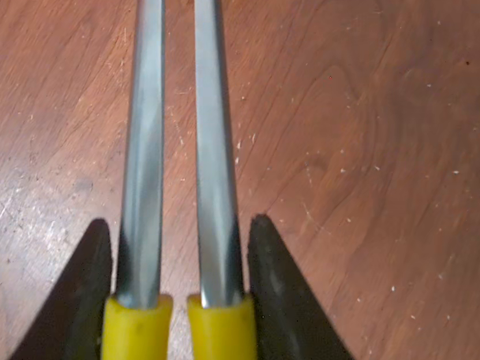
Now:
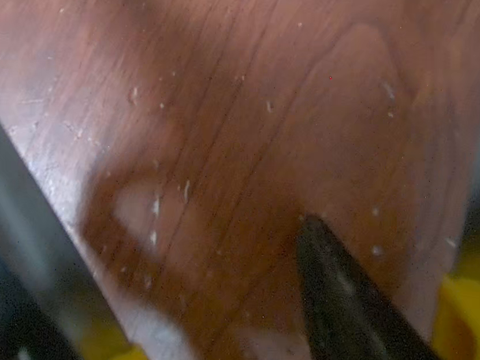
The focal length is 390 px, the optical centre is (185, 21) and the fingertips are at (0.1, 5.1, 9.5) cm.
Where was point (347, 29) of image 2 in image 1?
[328, 67]
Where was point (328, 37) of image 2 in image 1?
[319, 70]
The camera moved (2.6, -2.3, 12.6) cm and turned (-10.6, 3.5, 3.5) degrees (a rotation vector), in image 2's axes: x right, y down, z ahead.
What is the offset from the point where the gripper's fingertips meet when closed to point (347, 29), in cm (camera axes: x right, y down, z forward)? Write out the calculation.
Match in image 1: (328, 67)
Lens distortion: small
Without the rotation = (328, 67) rotated by (10.6, -3.5, -3.5) degrees = (301, -13)
Disparity in x = 301 - 347 = -46 px
Pixels from centre = 301 - 185 = 116 px
Depth = (focal length * move right - pixels from centre * move ahead) / disparity = (390 * 2.6 - 116 * 12.6) / (-46) = (1014 - 1461.6) / (-46) = -447.6 / (-46) = 9.7 cm
Right of the camera = (x - centre x) * depth / focal length = (347 - 185) * 9.7 / 390 = 4.0 cm
Down from the camera = (y - centre y) * depth / focal length = (29 - 21) * 9.7 / 390 = 0.2 cm
Offset = (right, down, depth) - fingertips = (4.0, 0.2, 9.7) - (0.1, 5.1, 9.5) = (3.9, -4.9, 0.2) cm
Between the fingers? no
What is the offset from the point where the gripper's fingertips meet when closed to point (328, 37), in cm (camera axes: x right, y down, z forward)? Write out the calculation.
Match in image 1: (319, 70)
Lens distortion: small, but non-square pixels can throw off triangulation
Depth by eye: about 9.6 cm
Right of the camera = (x - centre x) * depth / focal length = (328 - 185) * 9.6 / 390 = 3.5 cm
Down from the camera = (y - centre y) * depth / focal length = (37 - 21) * 9.6 / 390 = 0.4 cm
Offset = (right, down, depth) - fingertips = (3.5, 0.4, 9.6) - (0.1, 5.1, 9.5) = (3.4, -4.7, 0.1) cm
Between the fingers? no
